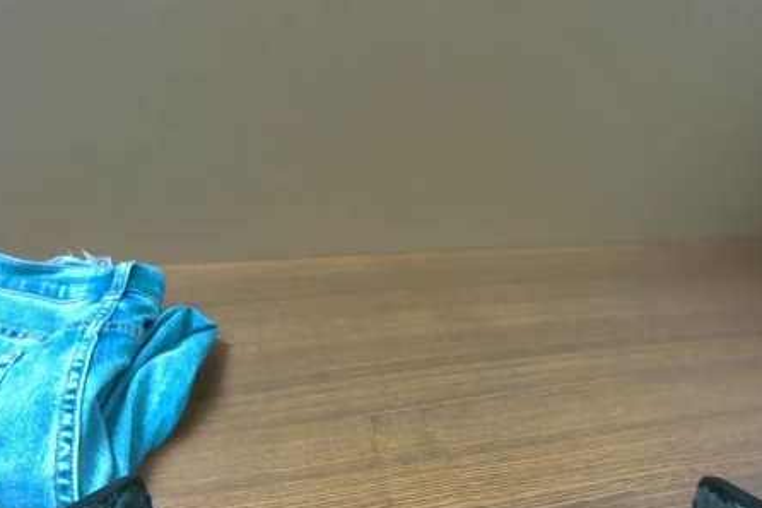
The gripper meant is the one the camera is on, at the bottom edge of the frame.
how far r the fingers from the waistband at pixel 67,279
427 mm
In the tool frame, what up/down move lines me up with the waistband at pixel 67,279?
91 mm down
